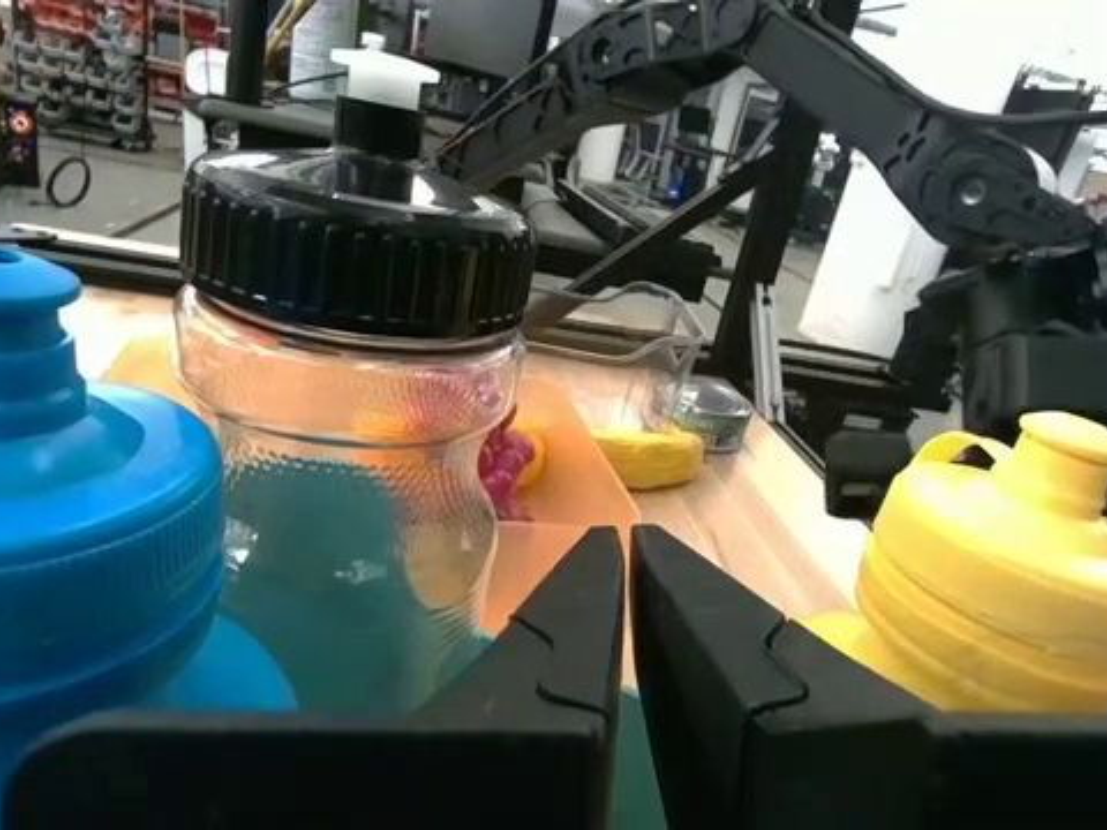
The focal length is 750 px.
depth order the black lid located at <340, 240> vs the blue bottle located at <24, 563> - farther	black lid
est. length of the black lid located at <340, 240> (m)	0.063
